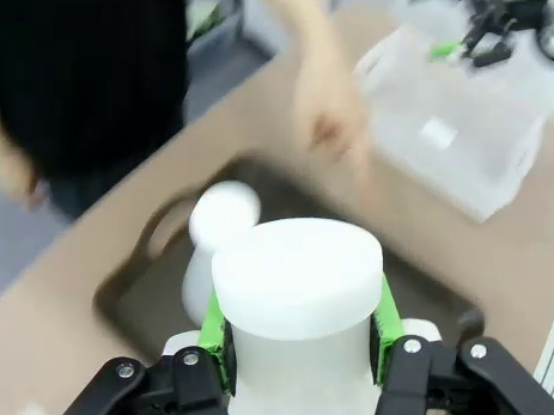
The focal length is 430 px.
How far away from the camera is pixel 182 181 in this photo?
57.8cm

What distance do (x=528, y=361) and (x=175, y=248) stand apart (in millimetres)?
485

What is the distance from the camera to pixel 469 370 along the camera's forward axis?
0.104 meters

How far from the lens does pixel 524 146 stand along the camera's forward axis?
59.8cm

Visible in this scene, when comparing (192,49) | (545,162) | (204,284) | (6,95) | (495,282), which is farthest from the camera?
(192,49)

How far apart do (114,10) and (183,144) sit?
0.709ft

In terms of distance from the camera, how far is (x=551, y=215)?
604 mm

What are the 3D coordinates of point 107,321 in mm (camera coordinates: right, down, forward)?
(-189, 128, 447)

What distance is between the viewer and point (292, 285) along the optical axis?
0.125 metres

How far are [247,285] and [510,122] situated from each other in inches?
26.33

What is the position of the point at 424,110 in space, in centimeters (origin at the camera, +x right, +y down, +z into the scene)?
(24.7, -16.1, 68.5)

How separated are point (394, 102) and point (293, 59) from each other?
0.189 meters

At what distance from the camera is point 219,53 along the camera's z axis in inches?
70.73

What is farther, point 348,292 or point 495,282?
point 495,282

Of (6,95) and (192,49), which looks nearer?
(6,95)

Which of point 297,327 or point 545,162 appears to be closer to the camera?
point 297,327

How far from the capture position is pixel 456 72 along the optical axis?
654 millimetres

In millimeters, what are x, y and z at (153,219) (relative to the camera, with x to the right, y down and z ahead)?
(-147, 15, 505)

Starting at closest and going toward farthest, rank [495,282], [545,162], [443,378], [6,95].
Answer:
[443,378] → [6,95] → [495,282] → [545,162]

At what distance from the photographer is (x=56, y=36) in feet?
1.457

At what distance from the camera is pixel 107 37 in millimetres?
494

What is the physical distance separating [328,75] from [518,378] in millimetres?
409

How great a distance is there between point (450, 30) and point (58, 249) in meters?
1.393
